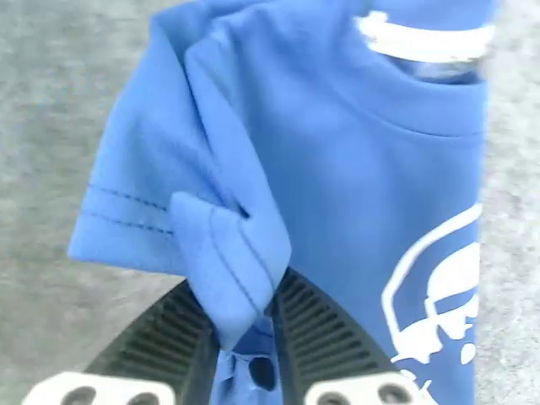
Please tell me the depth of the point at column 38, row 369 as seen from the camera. Approx. 18.2 cm
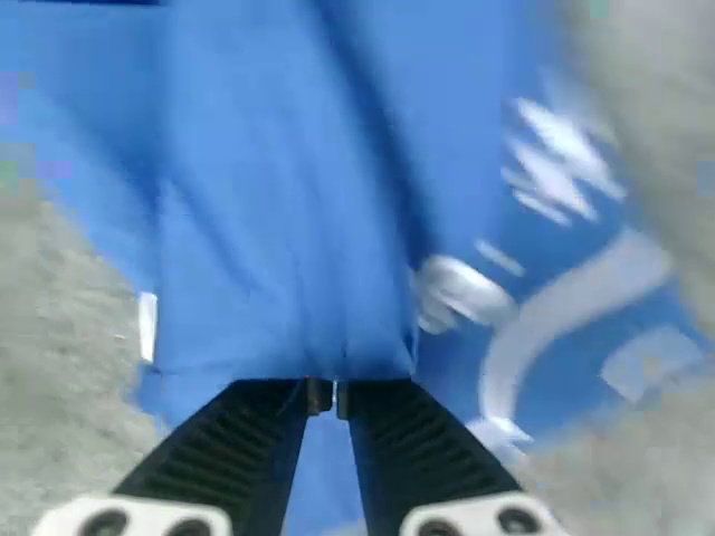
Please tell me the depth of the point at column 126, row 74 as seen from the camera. Approx. 11.3 cm
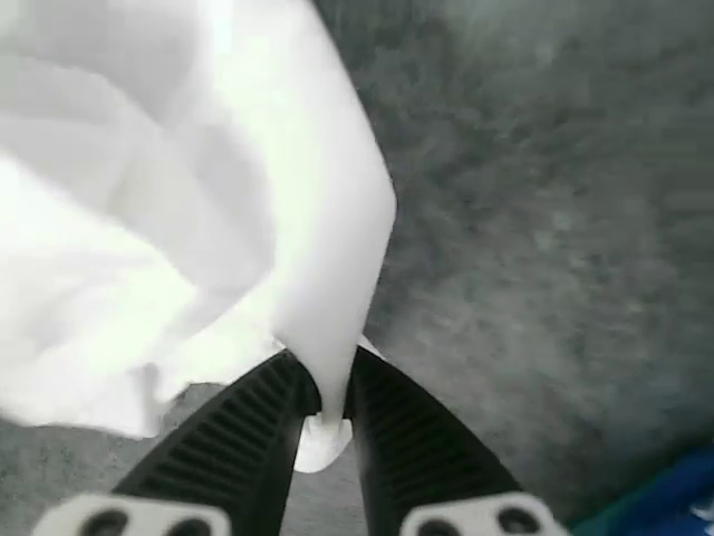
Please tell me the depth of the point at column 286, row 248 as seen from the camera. Approx. 14.6 cm
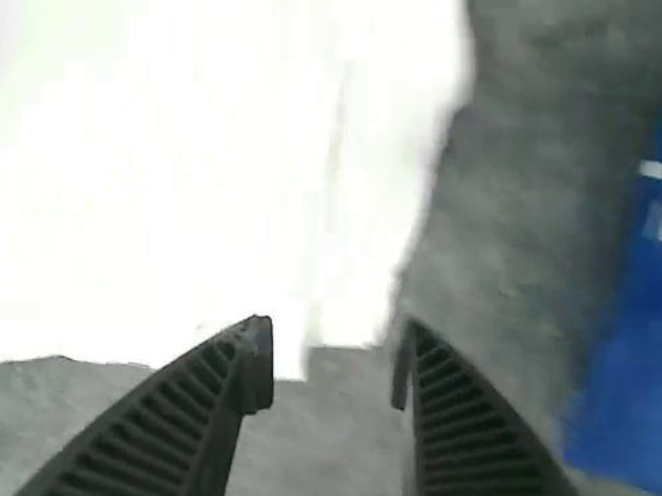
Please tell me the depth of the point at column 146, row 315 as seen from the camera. Approx. 21.8 cm
